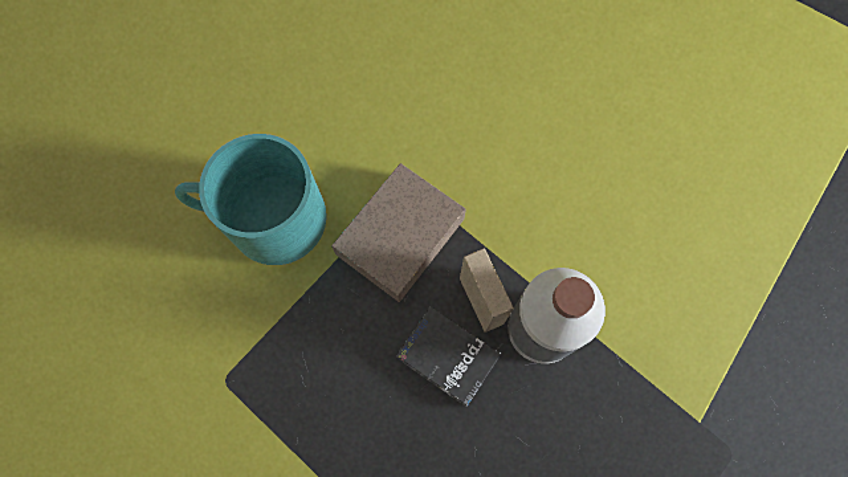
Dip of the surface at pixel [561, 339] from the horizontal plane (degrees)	54 deg
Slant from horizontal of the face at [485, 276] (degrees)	0 deg
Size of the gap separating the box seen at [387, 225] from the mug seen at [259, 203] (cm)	2 cm
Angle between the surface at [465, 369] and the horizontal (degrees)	0 deg
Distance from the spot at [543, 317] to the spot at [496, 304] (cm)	5 cm
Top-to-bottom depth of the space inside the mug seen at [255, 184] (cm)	9 cm
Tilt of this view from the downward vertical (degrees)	17 deg
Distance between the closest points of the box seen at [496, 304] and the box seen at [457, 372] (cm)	1 cm
